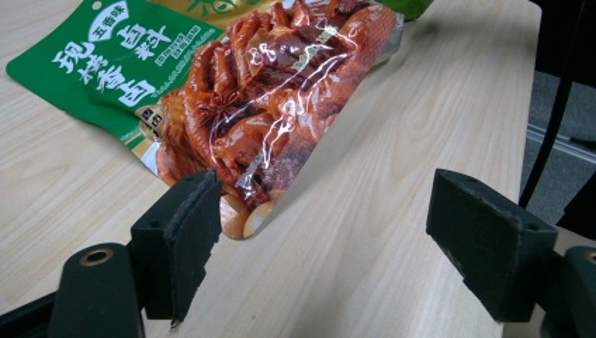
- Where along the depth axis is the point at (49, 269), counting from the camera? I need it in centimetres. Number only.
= 14.1
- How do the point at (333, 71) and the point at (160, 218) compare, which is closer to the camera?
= point at (160, 218)
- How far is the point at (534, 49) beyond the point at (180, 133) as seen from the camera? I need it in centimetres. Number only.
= 11.8
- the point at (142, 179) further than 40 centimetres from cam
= No.
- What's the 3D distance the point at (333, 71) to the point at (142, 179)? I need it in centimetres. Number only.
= 12.7
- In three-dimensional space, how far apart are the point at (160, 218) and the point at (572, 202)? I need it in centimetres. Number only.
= 48.0
